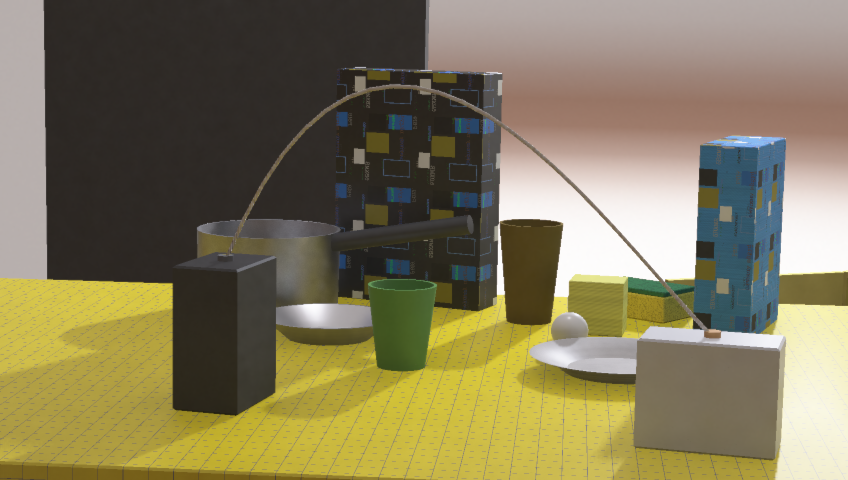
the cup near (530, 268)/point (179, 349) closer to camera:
point (179, 349)
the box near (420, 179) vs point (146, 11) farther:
point (146, 11)
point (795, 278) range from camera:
3.37 m
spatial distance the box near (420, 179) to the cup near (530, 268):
0.20 m
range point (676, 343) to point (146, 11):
2.54 m
